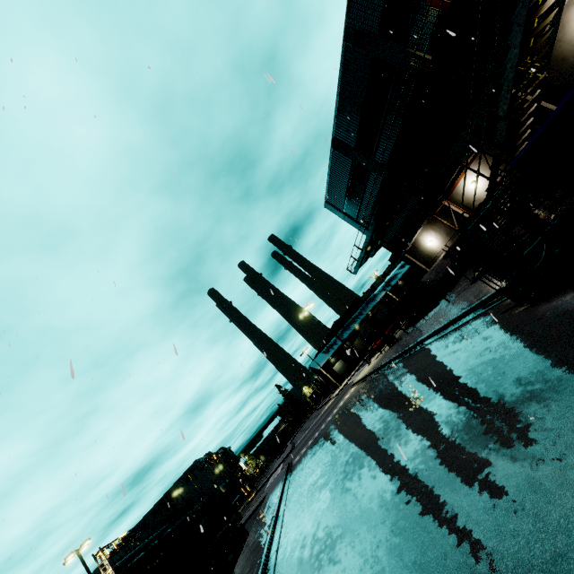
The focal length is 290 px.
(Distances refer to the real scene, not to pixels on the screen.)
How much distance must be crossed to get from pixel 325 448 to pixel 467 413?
15038 millimetres

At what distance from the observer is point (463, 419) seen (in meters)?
5.73

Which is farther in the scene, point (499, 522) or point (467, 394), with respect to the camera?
point (467, 394)

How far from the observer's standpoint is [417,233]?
24812 millimetres

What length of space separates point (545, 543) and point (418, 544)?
2099 mm

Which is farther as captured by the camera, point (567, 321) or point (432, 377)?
point (432, 377)

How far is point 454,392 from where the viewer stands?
7.09 metres

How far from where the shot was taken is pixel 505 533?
10.2ft

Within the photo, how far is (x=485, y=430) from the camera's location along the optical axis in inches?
189

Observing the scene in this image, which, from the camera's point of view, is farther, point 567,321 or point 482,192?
point 482,192

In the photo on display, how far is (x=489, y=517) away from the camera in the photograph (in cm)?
346

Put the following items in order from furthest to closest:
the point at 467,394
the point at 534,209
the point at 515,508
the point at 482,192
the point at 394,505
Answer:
the point at 482,192 → the point at 534,209 → the point at 467,394 → the point at 394,505 → the point at 515,508

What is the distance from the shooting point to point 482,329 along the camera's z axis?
8.72 meters

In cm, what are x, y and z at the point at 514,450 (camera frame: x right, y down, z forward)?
(309, 222, 390)

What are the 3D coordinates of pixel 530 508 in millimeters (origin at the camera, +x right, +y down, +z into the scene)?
(2607, 2376, 3072)

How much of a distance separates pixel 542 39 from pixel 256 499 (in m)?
49.3

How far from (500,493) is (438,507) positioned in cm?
122

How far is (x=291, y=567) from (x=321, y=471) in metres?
6.45

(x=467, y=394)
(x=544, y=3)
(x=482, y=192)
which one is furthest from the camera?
(x=482, y=192)

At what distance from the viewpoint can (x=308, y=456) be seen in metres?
22.7

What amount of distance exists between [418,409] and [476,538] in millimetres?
5380

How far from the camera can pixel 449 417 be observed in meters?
6.31

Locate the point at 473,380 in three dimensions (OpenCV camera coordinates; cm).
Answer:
(430, 216, 660)
